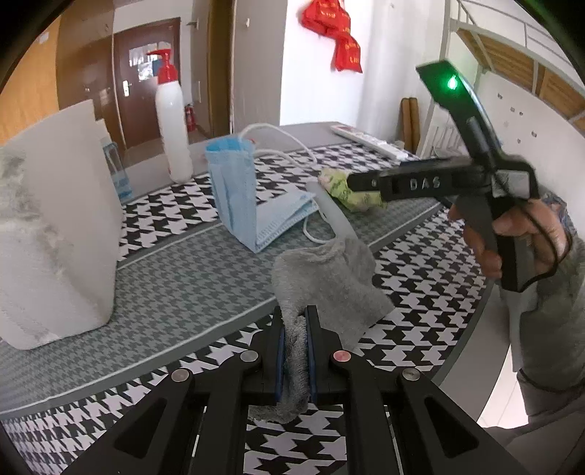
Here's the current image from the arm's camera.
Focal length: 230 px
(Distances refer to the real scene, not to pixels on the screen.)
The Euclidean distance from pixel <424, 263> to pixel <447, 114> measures 228.9 centimeters.
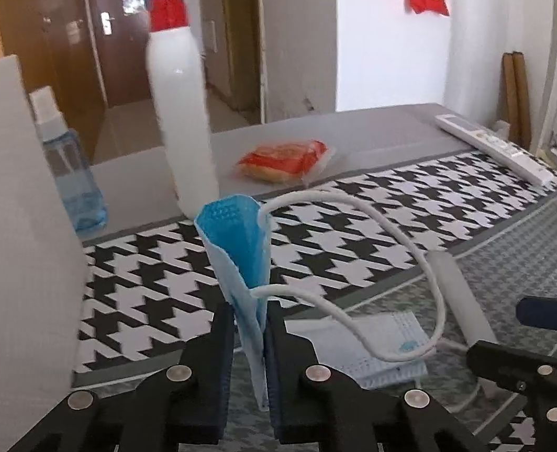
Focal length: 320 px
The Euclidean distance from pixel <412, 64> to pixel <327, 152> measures 135.8 centimeters.
